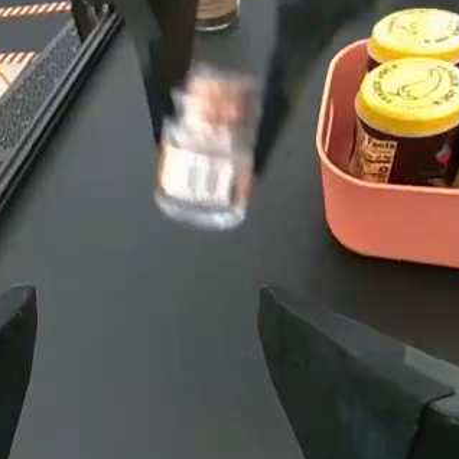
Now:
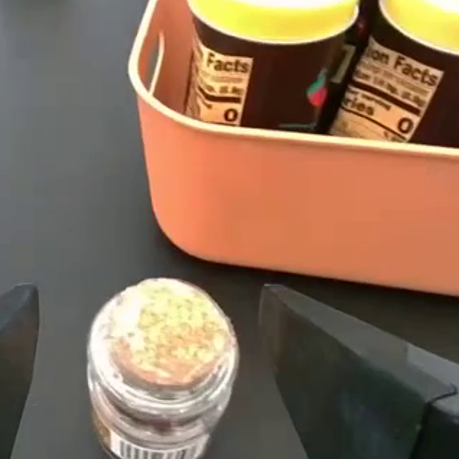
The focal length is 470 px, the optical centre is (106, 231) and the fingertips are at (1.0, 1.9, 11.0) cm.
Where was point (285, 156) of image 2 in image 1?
[417, 200]
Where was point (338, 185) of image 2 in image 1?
[456, 214]
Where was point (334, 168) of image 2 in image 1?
[451, 206]
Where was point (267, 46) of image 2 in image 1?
[405, 138]
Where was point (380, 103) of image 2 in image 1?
out of view
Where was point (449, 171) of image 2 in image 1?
out of view
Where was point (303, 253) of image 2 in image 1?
[435, 252]
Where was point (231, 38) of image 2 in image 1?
[382, 133]
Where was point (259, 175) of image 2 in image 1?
[401, 208]
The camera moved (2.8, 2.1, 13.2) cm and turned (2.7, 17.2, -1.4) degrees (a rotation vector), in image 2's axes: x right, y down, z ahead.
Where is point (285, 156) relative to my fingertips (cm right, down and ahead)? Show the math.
Same point in image 1: (417, 200)
Lens distortion: small
Without the rotation = (417, 200) rotated by (-2.7, -17.2, 1.4) degrees = (243, 230)
Shift in y = 230 − 156 = 74 px
Pixels from centre = 230 − 231 = -1 px
Depth = (focal length × move down − pixels from centre × move ahead) / shift = (470 × 2.1 − (-1) × 13.2) / 74 = (987 − (-13.2)) / 74 = 1000.2 / 74 = 13.5 cm
Right of the camera = (x − centre x) × depth / focal length = (285 − 106) × 13.5 / 470 = 5.1 cm
Down from the camera = (y − centre y) × depth / focal length = (156 − 231) × 13.5 / 470 = -2.2 cm
From the fingertips = (right, down, depth) − fingertips = (5.1, -2.2, 13.5) − (1.0, 1.9, 11.0) = (4.1, -4.1, 2.5) cm
Between the fingers? no
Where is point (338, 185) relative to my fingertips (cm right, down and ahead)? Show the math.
Same point in image 1: (456, 214)
Lens distortion: small
Without the rotation = (456, 214) rotated by (-2.7, -17.2, 1.4) degrees = (272, 243)
Shift in x = 272 − 338 = -66 px
Pixels from centre = 272 − 106 = 166 px
Depth = (focal length × move right − pixels from centre × move ahead) / shift = (470 × 2.8 − 166 × 13.2) / (-66) = (1316 − 2191.2) / (-66) = -875.2 / (-66) = 13.3 cm
Right of the camera = (x − centre x) × depth / focal length = (338 − 106) × 13.3 / 470 = 6.6 cm
Down from the camera = (y − centre y) × depth / focal length = (185 − 231) × 13.3 / 470 = -1.3 cm
From the fingertips = (right, down, depth) − fingertips = (6.6, -1.3, 13.3) − (1.0, 1.9, 11.0) = (5.6, -3.2, 2.3) cm
Between the fingers? no
